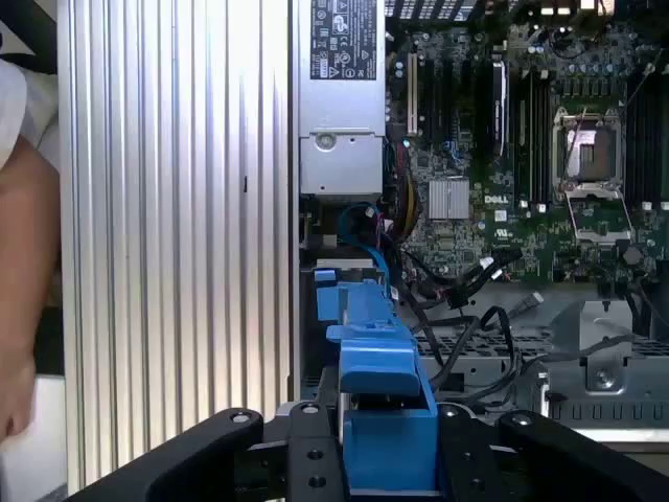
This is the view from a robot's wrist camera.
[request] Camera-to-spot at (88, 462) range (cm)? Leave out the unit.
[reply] 49.1
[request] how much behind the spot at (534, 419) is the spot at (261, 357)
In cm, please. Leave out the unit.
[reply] 38.2
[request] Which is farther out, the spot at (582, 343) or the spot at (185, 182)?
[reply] spot at (185, 182)
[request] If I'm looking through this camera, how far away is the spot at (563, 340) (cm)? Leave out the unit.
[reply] 40.4
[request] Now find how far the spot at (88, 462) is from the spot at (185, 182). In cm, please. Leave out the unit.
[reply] 35.6
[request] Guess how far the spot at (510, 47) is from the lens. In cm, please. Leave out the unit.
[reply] 44.0
